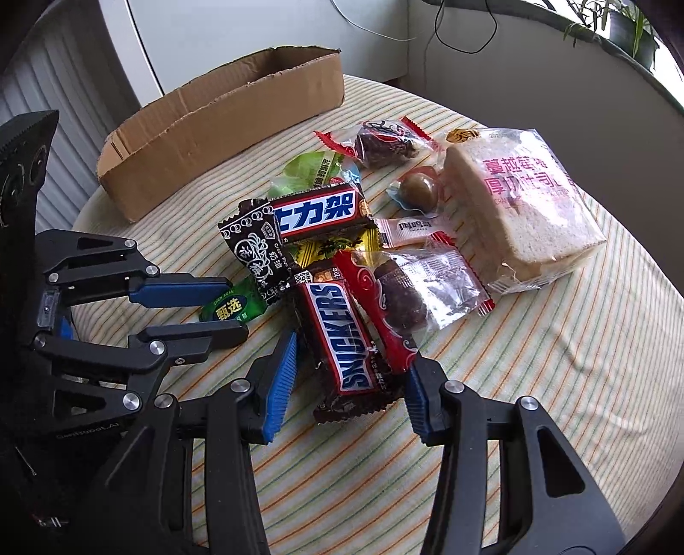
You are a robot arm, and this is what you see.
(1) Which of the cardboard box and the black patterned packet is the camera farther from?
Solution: The cardboard box.
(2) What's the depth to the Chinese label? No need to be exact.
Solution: Around 0.14 m.
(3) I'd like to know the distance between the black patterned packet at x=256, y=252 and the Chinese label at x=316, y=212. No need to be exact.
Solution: Around 0.04 m.
